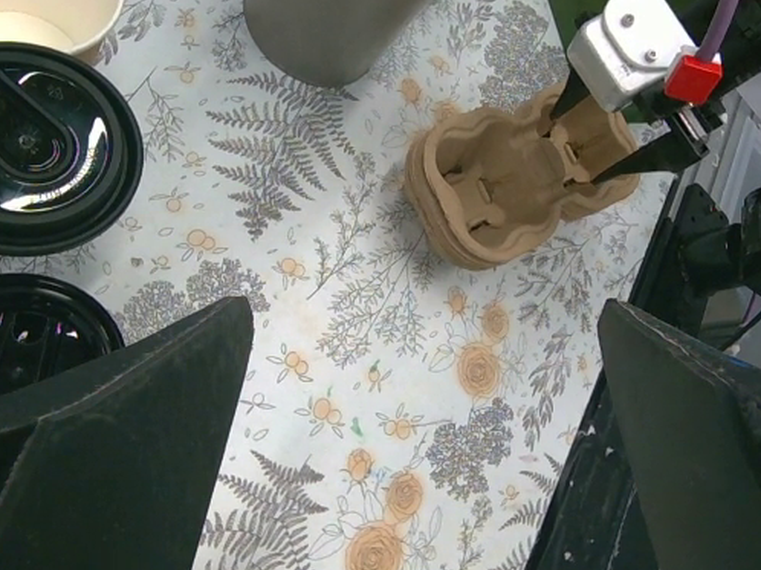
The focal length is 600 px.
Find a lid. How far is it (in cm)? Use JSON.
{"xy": [48, 136], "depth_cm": 24.2}
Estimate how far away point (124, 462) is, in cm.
8.9
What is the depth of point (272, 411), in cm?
36.5
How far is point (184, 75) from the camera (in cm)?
38.7
